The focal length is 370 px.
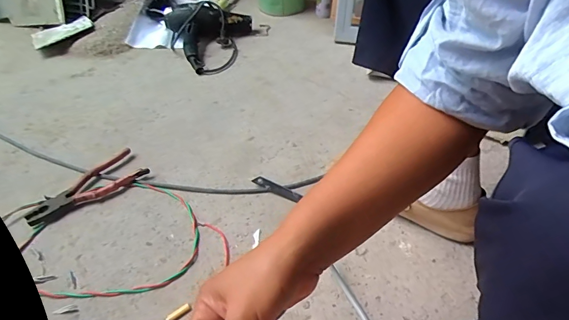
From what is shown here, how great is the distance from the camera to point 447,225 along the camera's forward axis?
1.687ft

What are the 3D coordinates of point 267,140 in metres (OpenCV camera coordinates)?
(-0.033, -0.038, 0.709)

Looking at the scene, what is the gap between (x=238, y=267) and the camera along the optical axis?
0.928 ft

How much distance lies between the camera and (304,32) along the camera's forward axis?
102.6cm

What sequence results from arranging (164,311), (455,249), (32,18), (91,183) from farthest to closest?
(32,18) → (91,183) → (455,249) → (164,311)

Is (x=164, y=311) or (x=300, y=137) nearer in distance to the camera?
(x=164, y=311)

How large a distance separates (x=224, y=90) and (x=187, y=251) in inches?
16.47

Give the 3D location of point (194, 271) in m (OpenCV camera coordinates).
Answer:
(-0.127, 0.157, 0.517)

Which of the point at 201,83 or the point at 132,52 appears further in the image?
the point at 132,52

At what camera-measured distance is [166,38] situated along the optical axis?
98.9 cm

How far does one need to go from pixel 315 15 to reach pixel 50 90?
72.1cm

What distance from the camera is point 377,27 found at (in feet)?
1.368

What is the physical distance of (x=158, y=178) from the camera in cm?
64.2

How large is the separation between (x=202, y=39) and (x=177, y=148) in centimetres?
37.3

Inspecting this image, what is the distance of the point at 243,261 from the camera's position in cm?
28.5

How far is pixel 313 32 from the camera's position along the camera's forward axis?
101.9 cm

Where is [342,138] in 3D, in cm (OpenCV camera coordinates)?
(11.3, -4.1, 70.9)

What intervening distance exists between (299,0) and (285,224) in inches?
37.41

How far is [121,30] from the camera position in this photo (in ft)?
3.293

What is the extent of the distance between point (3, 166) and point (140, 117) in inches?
9.92

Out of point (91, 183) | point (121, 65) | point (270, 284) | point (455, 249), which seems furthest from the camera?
point (121, 65)

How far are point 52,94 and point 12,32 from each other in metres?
0.387

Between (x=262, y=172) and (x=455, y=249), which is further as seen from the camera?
(x=262, y=172)
